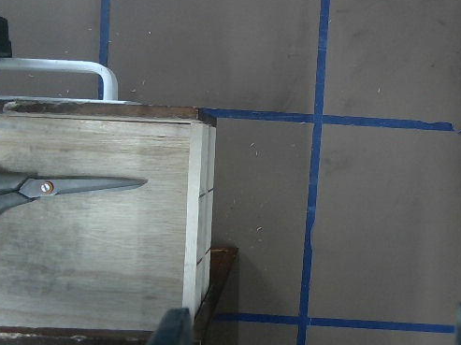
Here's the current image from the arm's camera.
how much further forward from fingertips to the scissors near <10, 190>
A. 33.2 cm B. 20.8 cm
B. 20.8 cm
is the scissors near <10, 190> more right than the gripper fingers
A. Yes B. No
B. No
